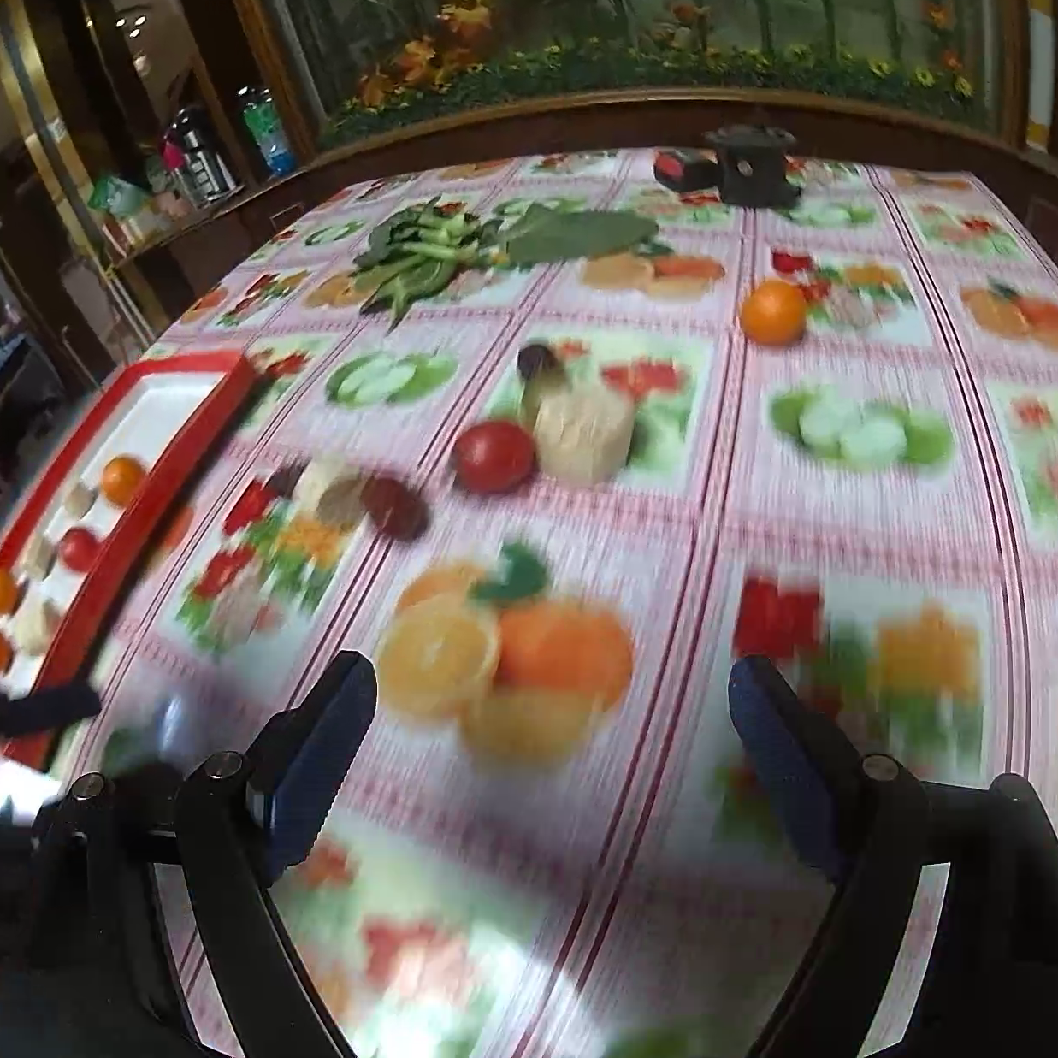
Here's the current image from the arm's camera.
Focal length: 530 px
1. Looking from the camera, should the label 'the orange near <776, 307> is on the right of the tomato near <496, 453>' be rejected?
no
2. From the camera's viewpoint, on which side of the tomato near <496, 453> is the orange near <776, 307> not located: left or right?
left
